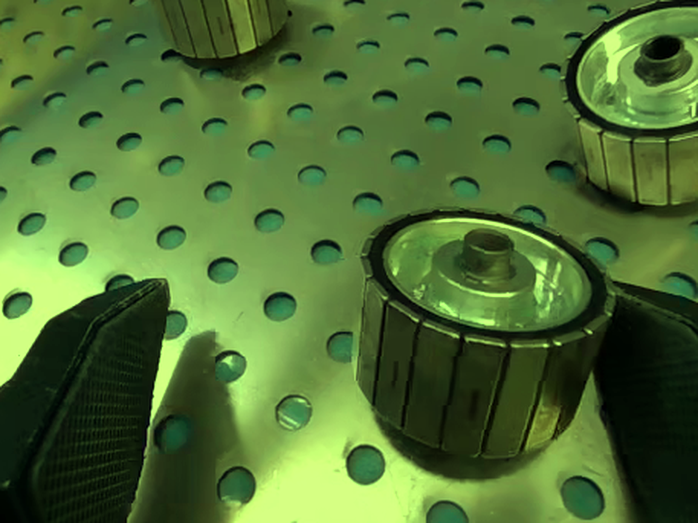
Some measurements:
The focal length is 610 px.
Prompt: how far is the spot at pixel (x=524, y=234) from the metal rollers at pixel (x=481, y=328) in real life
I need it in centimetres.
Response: 2.2 cm

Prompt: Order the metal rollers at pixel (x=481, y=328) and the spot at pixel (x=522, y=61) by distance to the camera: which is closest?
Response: the metal rollers at pixel (x=481, y=328)

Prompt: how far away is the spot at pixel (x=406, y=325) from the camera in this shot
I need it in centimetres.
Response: 8.1 cm

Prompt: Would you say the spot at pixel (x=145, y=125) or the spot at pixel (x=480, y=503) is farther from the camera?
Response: the spot at pixel (x=145, y=125)

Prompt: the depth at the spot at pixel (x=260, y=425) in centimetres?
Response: 10.3 cm

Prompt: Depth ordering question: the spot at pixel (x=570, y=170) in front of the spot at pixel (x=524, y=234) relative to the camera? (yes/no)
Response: no

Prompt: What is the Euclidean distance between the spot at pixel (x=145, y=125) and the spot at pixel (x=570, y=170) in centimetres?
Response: 10.1 cm

